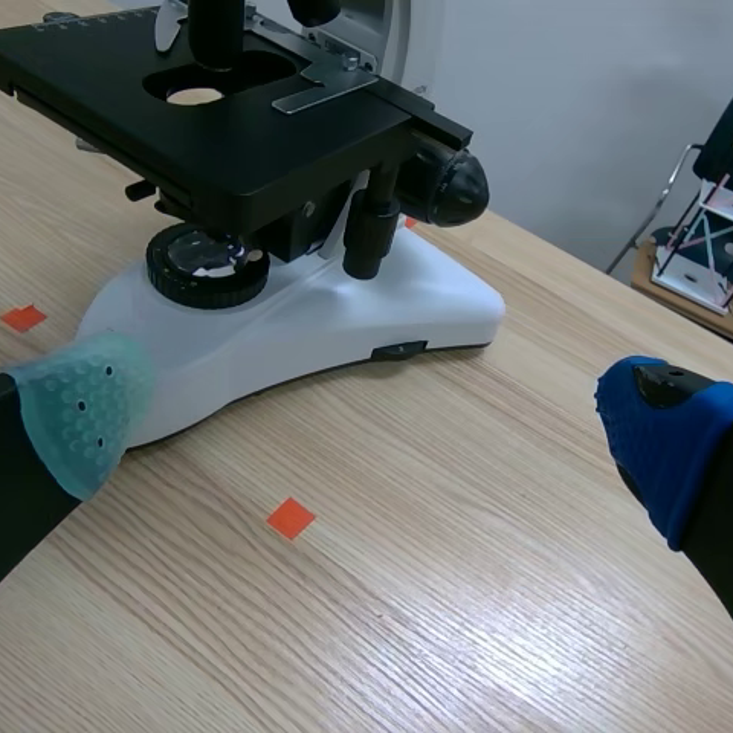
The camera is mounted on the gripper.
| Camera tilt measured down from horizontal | 46° |
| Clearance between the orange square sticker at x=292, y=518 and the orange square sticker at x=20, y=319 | 20 cm |
